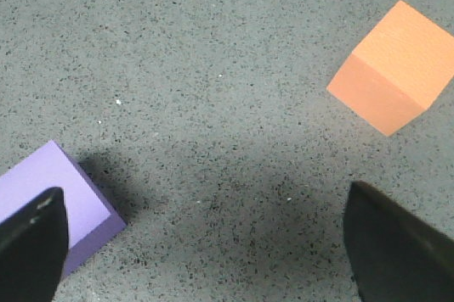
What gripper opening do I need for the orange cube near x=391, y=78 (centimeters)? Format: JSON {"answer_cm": 5.9}
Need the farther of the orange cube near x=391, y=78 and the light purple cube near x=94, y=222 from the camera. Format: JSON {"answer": "orange cube"}
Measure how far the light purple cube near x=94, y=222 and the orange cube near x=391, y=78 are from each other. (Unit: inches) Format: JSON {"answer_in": 8.1}
